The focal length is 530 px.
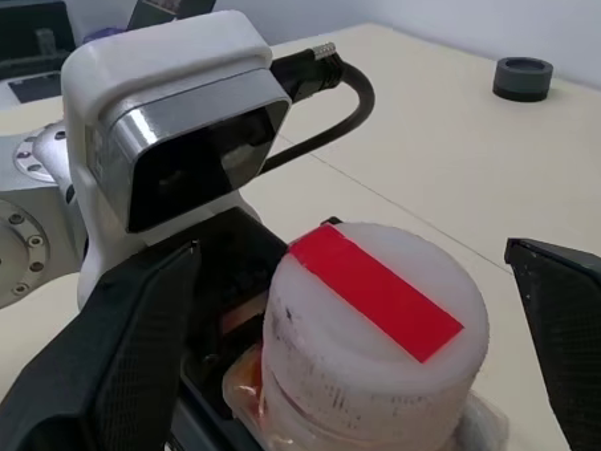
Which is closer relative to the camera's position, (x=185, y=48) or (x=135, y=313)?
(x=135, y=313)

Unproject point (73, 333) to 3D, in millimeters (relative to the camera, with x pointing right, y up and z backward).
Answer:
(-29, -14, -68)

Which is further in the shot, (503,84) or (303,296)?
(503,84)

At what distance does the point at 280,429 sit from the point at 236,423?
0.02 metres

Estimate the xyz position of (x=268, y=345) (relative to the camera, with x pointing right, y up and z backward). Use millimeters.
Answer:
(-6, -24, -104)

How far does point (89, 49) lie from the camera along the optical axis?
0.11 metres

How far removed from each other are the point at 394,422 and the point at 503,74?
61.2 cm

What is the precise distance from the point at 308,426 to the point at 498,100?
594mm

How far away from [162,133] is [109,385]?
0.191ft

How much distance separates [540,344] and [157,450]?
65 millimetres

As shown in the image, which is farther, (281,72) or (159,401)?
(281,72)

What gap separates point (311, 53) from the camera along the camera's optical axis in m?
0.14

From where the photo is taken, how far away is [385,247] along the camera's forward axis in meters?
0.11

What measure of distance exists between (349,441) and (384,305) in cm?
2.5

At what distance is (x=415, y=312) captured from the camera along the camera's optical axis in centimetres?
9.6

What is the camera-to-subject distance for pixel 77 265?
0.21 m

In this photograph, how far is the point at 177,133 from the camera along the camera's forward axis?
107mm

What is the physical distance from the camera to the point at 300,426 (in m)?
0.10

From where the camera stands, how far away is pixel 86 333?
68 millimetres

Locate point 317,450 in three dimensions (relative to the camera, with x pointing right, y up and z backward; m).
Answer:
(0.003, -0.044, -0.103)

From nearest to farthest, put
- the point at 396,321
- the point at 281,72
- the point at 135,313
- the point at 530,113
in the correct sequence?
the point at 135,313, the point at 396,321, the point at 281,72, the point at 530,113

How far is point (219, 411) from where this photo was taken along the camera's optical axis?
127 millimetres

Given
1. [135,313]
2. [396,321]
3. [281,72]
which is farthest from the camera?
[281,72]
